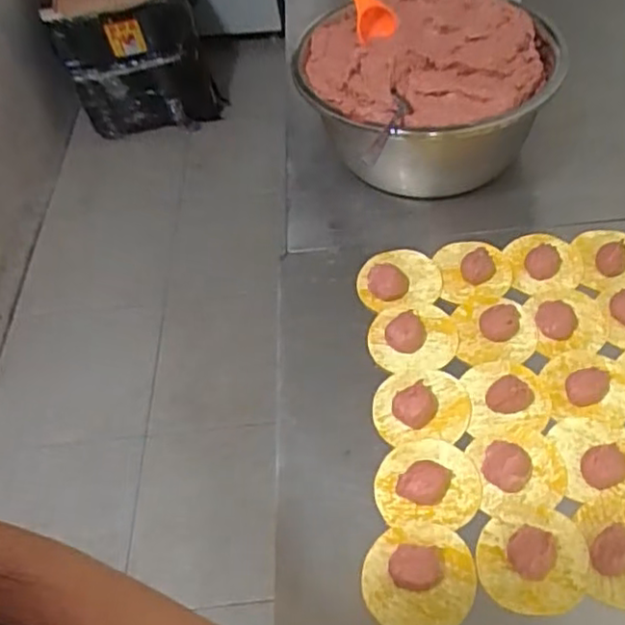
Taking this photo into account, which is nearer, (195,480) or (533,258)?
(533,258)

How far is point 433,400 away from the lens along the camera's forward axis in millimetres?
566

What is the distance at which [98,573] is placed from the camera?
0.357 metres

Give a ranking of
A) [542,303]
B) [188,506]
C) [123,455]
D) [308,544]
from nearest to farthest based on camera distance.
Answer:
[308,544]
[542,303]
[188,506]
[123,455]

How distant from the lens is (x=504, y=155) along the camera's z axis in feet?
2.290

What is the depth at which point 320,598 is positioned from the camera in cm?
47.5

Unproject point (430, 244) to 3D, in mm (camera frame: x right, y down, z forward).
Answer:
(128, -73, 707)

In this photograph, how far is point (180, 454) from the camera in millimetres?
1447

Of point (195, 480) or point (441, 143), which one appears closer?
point (441, 143)

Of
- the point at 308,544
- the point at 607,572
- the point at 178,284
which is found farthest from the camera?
the point at 178,284

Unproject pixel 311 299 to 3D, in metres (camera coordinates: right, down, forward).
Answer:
(0.001, -0.012, 0.673)

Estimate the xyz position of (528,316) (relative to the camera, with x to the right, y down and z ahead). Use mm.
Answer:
(207, 4, 617)

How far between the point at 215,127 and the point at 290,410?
166.2 centimetres

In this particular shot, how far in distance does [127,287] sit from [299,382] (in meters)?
1.327

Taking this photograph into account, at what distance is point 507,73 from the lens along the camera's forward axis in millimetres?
678

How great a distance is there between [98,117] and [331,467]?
185.1 centimetres

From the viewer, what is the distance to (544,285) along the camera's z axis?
0.631 meters

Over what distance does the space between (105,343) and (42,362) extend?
150 mm

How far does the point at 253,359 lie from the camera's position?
1.591 m

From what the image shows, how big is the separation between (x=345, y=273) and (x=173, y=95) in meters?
1.532

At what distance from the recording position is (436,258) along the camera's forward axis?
2.189 ft

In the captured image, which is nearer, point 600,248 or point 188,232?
point 600,248

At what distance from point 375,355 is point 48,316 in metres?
1.378
